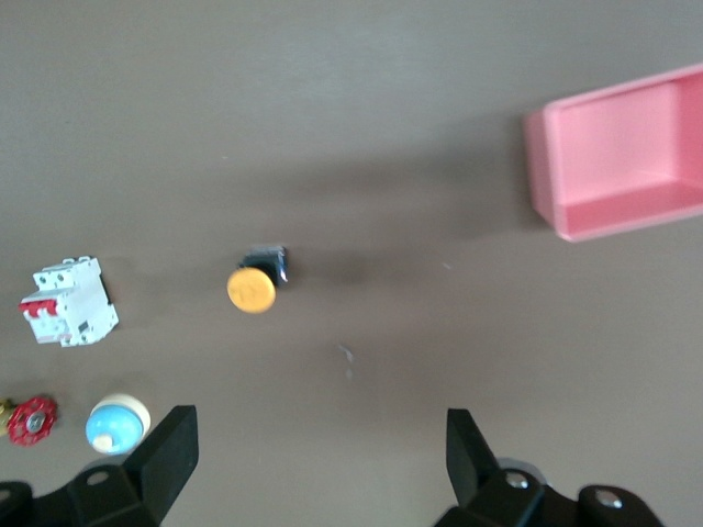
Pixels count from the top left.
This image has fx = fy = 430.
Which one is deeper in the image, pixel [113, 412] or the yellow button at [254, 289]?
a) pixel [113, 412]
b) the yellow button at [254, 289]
a) pixel [113, 412]
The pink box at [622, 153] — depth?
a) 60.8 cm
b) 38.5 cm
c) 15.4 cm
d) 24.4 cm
b) 38.5 cm
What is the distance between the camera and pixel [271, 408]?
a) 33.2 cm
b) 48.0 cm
b) 48.0 cm
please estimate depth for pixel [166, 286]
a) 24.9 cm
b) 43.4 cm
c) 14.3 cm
b) 43.4 cm
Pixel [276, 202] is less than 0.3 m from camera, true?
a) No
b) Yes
a) No
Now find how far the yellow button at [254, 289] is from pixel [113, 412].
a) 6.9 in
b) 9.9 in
b) 9.9 in
